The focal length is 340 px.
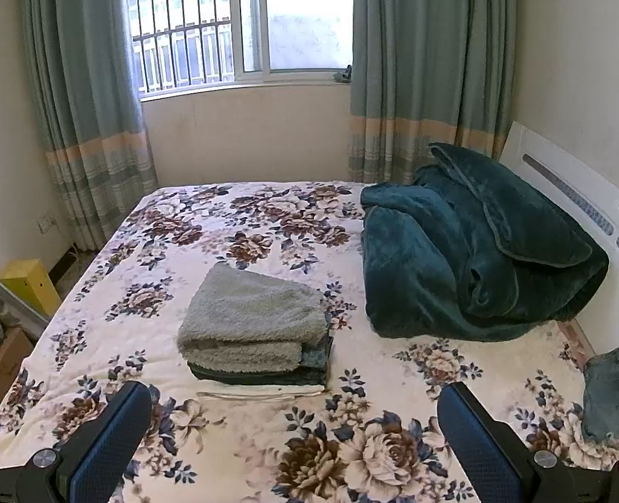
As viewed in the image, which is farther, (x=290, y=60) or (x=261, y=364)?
(x=290, y=60)

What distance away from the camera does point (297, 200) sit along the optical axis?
5.369 feet

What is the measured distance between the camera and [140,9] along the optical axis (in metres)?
1.434

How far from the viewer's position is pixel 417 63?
150.2 centimetres

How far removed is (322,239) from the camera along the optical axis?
140.6 centimetres

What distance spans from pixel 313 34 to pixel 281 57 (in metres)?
0.217

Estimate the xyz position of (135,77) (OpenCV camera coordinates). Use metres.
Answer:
(-0.913, -0.962, 1.546)

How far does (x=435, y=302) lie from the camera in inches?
41.76

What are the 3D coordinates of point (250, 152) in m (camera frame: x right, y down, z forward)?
(-0.320, -0.557, 1.873)

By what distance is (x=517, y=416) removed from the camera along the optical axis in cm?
81.7

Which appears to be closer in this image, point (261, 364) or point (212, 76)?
point (261, 364)

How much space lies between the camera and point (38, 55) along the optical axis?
3.934 feet

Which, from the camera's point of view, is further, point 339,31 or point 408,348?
point 339,31

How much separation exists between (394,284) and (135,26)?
1905 mm

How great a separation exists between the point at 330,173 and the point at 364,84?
562mm

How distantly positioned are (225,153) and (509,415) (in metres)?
1.810

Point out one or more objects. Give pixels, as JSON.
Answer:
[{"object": "heaped teal blanket", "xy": [474, 263]}]

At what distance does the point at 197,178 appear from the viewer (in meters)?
1.955
